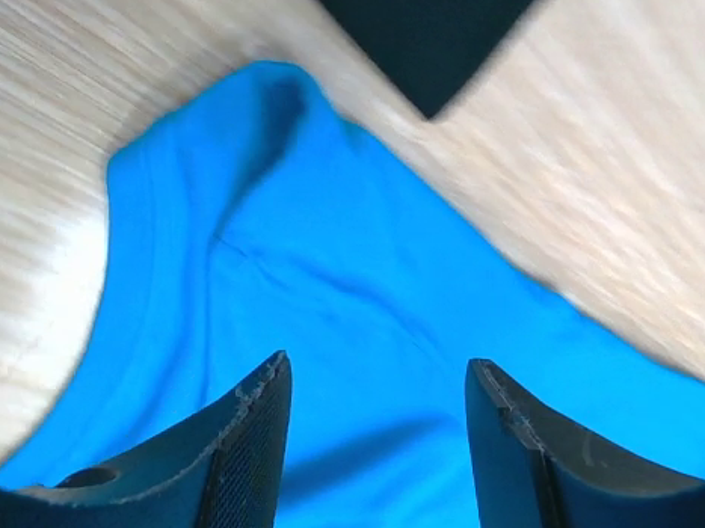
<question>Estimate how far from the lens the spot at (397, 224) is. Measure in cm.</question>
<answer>24.4 cm</answer>
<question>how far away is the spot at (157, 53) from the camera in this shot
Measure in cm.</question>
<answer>19.3 cm</answer>
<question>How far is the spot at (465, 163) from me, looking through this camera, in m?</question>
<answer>0.248 m</answer>
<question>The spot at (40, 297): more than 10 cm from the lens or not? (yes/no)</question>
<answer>yes</answer>
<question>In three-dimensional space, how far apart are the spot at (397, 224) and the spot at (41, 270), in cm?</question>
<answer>13.0 cm</answer>
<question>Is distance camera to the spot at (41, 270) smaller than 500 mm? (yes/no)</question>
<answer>yes</answer>
